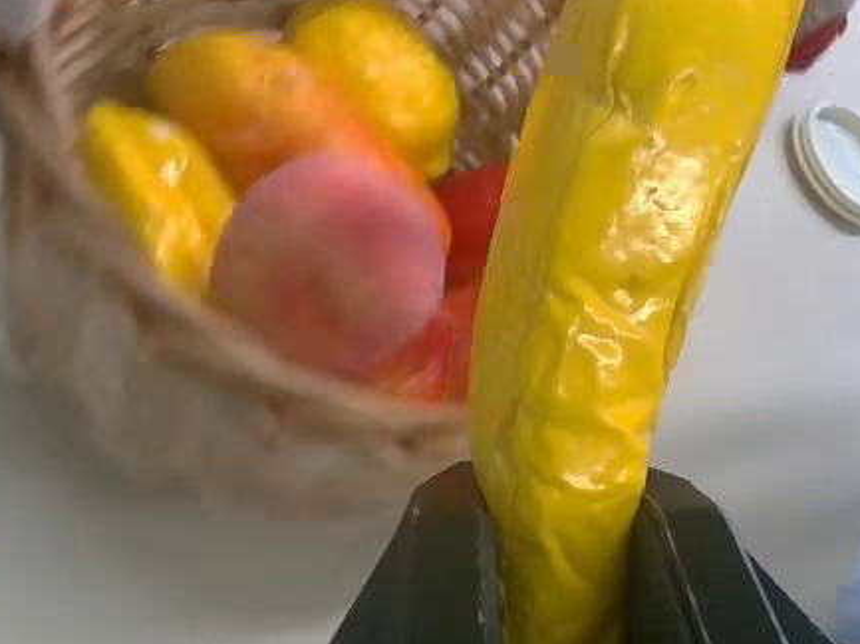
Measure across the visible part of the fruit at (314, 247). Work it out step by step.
Real size ≈ 5.8 cm
Edges: (245, 195), (422, 329)
Size in pixels = sqrt((422 - 245)^2 + (329 - 195)^2) = 222 px
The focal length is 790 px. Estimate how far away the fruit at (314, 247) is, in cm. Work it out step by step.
Distance = focal length * real size / size in pixels = 790 * 5.8 / 222 = 20.6 cm
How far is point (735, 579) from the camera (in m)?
0.068
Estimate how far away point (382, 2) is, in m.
0.291
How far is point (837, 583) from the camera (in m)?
0.352
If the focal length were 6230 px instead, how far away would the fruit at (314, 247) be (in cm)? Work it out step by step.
Distance = focal length * real size / size in pixels = 6230 * 5.8 / 222 = 162.8 cm
